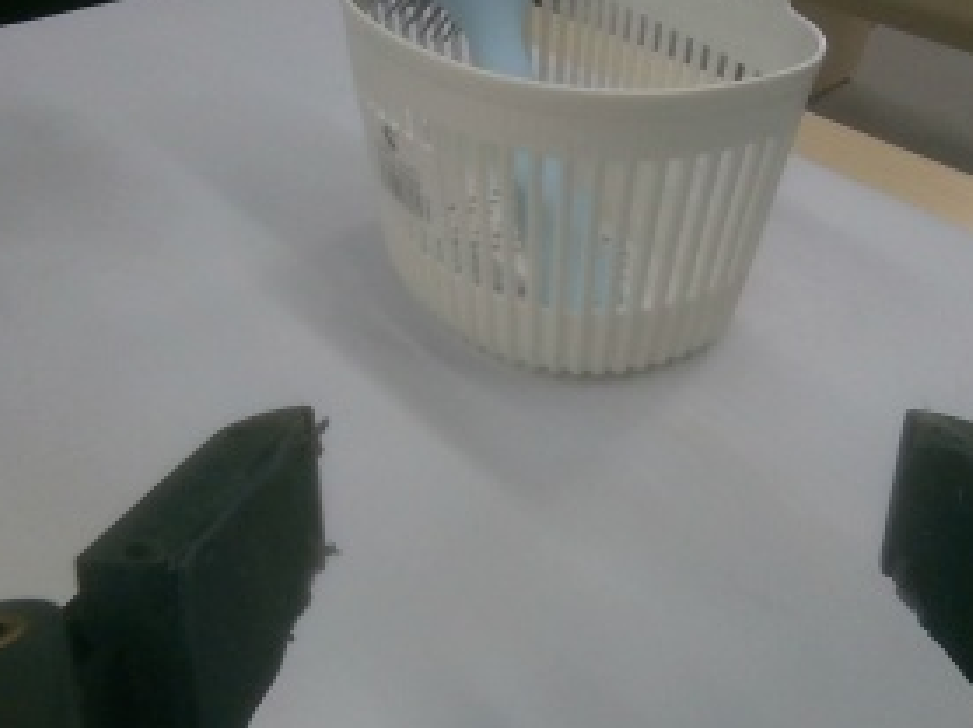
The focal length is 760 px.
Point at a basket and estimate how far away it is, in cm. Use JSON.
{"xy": [579, 204], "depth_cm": 20.7}
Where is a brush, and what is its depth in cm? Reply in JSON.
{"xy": [491, 19], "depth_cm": 24.1}
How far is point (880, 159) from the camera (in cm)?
42.3
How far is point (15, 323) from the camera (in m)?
0.269
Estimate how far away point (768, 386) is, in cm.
26.1
